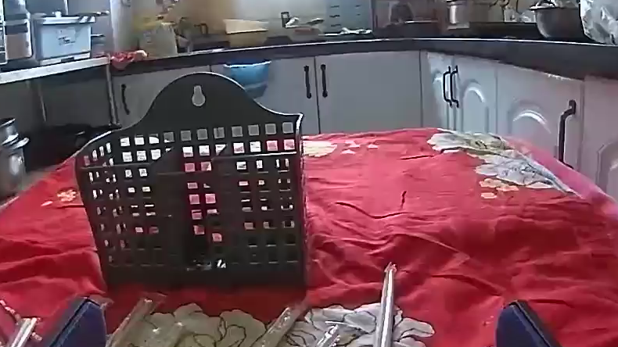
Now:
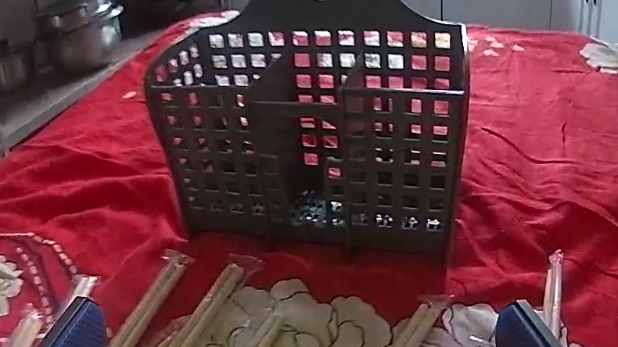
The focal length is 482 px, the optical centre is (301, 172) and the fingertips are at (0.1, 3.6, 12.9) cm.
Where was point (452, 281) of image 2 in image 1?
[311, 296]
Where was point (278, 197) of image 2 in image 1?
[175, 250]
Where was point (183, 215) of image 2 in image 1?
[103, 273]
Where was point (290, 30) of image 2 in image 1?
[178, 130]
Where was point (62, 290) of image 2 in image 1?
[9, 329]
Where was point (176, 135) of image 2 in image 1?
[98, 206]
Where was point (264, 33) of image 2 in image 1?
[160, 134]
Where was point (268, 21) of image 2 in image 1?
[162, 124]
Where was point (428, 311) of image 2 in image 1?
[292, 312]
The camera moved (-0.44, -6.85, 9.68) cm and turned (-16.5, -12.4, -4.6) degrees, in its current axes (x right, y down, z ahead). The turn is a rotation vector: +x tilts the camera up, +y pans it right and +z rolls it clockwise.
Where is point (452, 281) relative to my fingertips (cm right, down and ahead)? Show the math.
Match in image 1: (311, 296)
Lens distortion: small
Without the rotation = (311, 296) rotated by (16.5, 12.4, 4.6) degrees = (412, 160)
Disparity in y = 160 - 281 = -121 px
Pixels from centre = 160 - 172 = -12 px
Depth = (focal length * move down - pixels from centre * move ahead) / disparity = (482 * (-6.85) - (-12) * 9.68) / (-121) = (-3301.7 - (-116.16)) / (-121) = -3185.54 / (-121) = 26.3 cm
Right of the camera ~ 8.7 cm
Down from the camera ~ 6.3 cm
Offset = (right, down, depth) - fingertips = (8.7, 6.3, 26.3) - (0.1, 3.6, 12.9) = (8.6, 2.7, 13.4) cm
Would closing now pinch that exact spot? no
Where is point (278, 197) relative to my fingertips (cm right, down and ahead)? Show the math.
Match in image 1: (175, 250)
Lens distortion: small
Without the rotation = (175, 250) rotated by (16.5, 12.4, 4.6) degrees = (283, 104)
Disparity in y = 104 - 197 = -93 px
Pixels from centre = 104 - 172 = -68 px
Depth = (focal length * move down - pixels from centre * move ahead) / disparity = (482 * (-6.85) - (-68) * 9.68) / (-93) = (-3301.7 - (-658.24)) / (-93) = -2643.46 / (-93) = 28.4 cm
Right of the camera = (x - centre x) * depth / focal length = (278 - 301) * 28.4 / 482 = -1.4 cm
Down from the camera = (y - centre y) * depth / focal length = (197 - 172) * 28.4 / 482 = 1.5 cm
Offset = (right, down, depth) - fingertips = (-1.4, 1.5, 28.4) - (0.1, 3.6, 12.9) = (-1.5, -2.1, 15.5) cm
Would closing now pinch that exact spot? no
